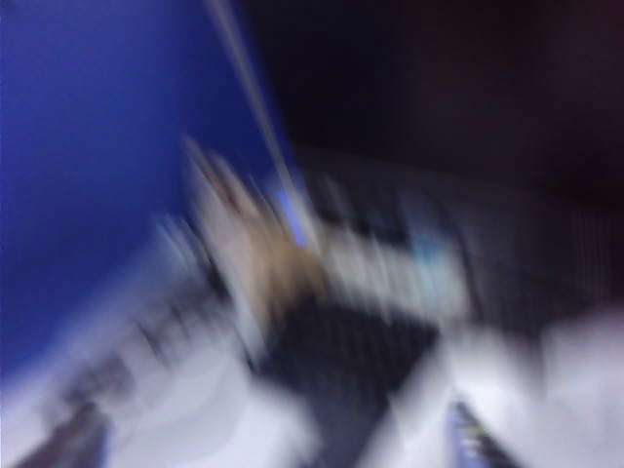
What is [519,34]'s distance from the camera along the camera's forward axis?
0.879 feet

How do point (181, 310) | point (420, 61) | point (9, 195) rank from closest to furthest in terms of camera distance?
point (420, 61)
point (9, 195)
point (181, 310)

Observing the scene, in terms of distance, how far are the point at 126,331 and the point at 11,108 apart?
30.9cm

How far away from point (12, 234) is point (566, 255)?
0.57 metres

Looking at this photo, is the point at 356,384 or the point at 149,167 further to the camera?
the point at 149,167

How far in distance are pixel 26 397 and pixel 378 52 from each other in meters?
0.60

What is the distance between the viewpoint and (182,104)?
616 mm

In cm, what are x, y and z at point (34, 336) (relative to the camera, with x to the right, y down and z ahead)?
(-35.9, 13.2, 56.5)

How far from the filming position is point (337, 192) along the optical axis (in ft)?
1.61

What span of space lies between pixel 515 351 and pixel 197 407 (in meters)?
0.35

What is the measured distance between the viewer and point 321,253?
596mm

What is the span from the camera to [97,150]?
1.825 feet

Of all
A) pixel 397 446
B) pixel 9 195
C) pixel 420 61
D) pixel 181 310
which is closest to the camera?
pixel 420 61

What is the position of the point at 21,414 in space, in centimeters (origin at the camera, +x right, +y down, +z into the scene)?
(-37.3, 23.0, 55.8)

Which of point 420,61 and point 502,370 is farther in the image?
point 502,370

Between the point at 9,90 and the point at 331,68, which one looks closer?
the point at 331,68

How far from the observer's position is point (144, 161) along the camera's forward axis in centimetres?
60.1

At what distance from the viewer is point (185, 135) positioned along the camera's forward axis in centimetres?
63.1

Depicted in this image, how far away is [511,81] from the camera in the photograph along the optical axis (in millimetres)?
289

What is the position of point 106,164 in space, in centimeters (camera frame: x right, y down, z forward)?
(-26.9, -8.7, 56.8)

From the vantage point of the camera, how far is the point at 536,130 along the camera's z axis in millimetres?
298

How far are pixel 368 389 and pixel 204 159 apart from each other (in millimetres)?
410

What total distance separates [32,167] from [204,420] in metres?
0.35
